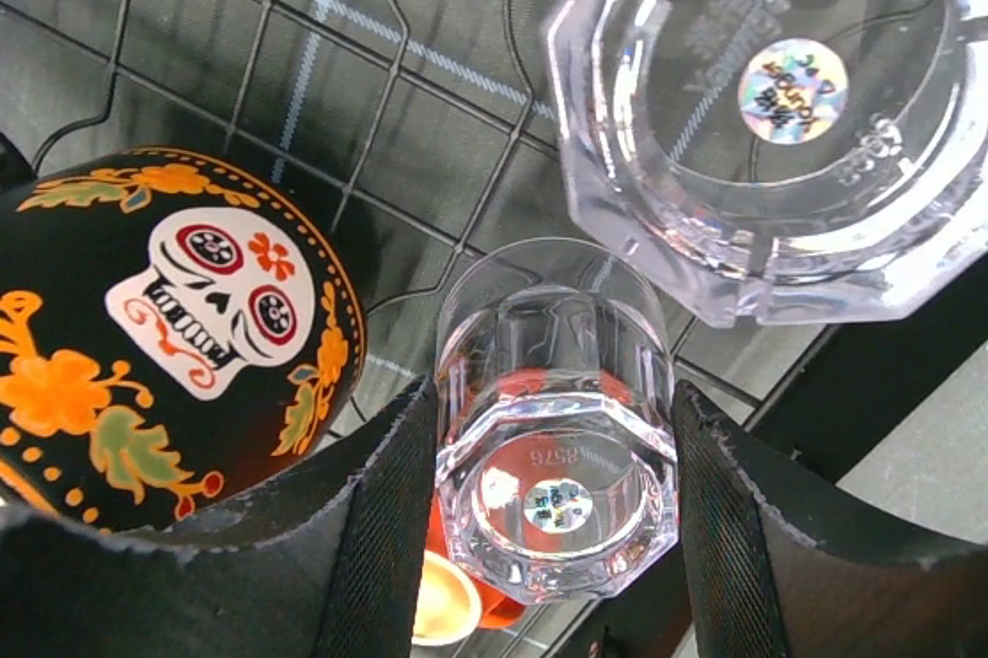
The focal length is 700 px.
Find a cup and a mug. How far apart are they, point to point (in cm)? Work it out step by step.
Cup: at (557, 486), depth ≈ 13.4 cm
Mug: at (183, 327), depth ≈ 14.2 cm
Gap in the image plane ≈ 8.3 cm
Depth gap = 14.2 − 13.4 = 0.8 cm
Distance = √(gap in the image plane² + depth gap²) = √(8.3² + 0.8²) = 8.3 cm
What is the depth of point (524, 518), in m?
0.136
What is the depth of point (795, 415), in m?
0.186
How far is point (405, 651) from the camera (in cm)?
11.6
